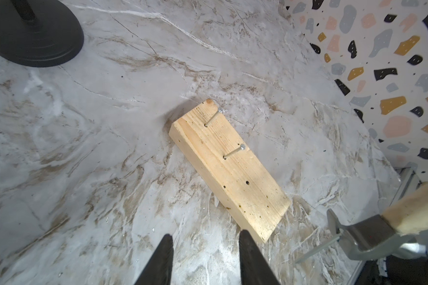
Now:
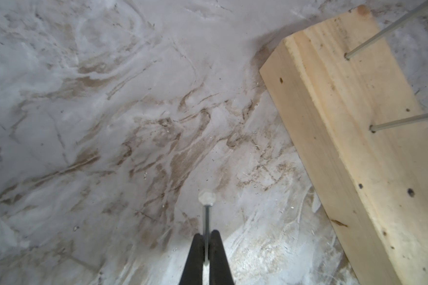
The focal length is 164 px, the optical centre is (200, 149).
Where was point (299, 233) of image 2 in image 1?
[211, 221]
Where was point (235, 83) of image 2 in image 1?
[155, 144]
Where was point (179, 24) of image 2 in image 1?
[111, 116]
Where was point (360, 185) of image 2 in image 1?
[224, 186]
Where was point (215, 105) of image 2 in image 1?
[145, 161]
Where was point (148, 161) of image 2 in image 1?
[107, 209]
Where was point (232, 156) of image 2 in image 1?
[162, 189]
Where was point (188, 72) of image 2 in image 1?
[124, 145]
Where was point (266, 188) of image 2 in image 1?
[186, 202]
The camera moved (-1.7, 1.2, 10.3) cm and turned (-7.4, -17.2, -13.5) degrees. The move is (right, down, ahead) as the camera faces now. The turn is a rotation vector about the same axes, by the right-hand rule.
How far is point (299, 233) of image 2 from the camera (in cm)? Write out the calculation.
Match in image 1: (211, 221)
Lens distortion: small, but non-square pixels can throw off triangulation
Estimated depth ~ 14.1 cm
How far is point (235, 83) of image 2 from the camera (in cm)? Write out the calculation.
Match in image 1: (155, 144)
Lens distortion: small
Without the rotation = (155, 144) rotated by (7.4, 17.2, 13.5) degrees = (209, 119)
Parallax in y = 119 - 83 = 36 px
Pixels from centre = 119 - 149 = -30 px
Depth = (focal length * move down - pixels from centre * move ahead) / parallax = (164 * 1.2 - (-30) * 10.3) / 36 = (196.8 - (-309)) / 36 = 505.8 / 36 = 14.1 cm
